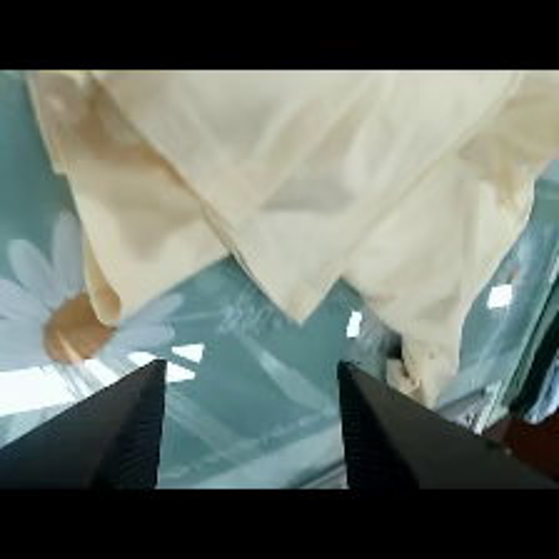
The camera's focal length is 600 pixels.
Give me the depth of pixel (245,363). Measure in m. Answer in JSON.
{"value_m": 0.382}

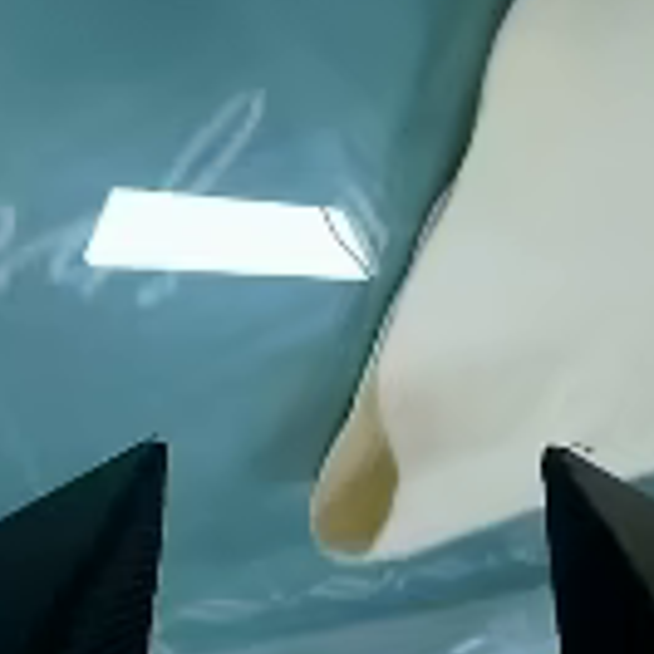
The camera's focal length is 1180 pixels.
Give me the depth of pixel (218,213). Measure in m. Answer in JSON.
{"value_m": 0.209}

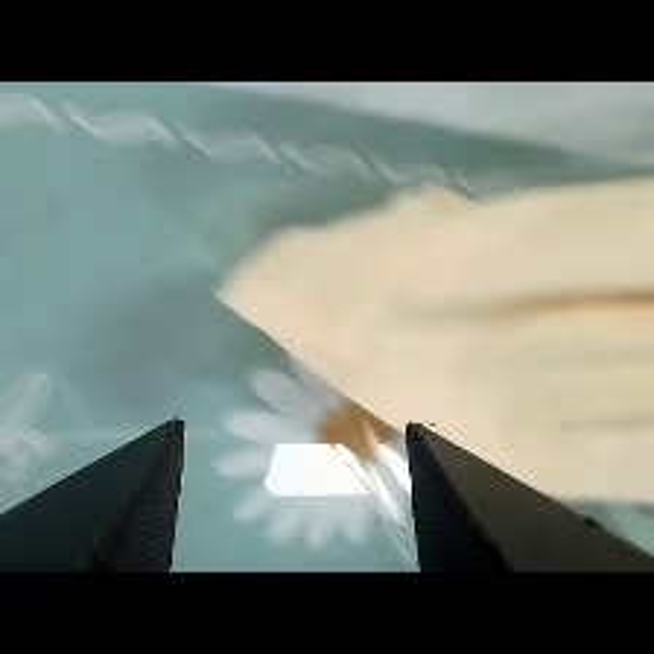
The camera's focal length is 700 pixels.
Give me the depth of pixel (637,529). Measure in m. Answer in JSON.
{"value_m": 0.402}

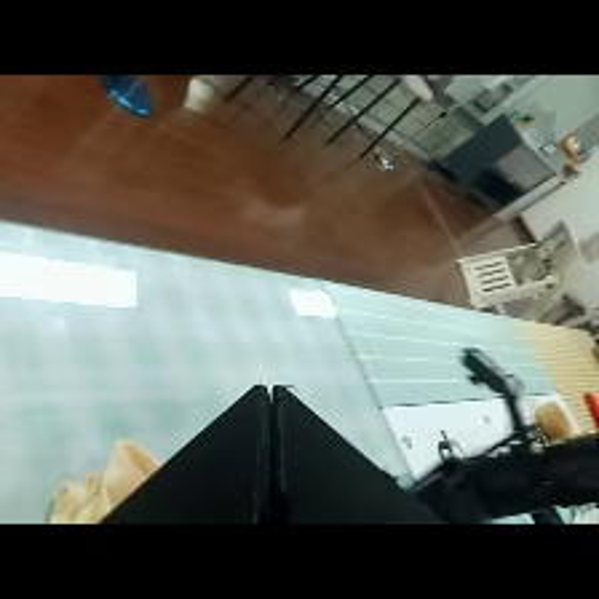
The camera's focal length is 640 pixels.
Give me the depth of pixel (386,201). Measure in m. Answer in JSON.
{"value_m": 4.512}

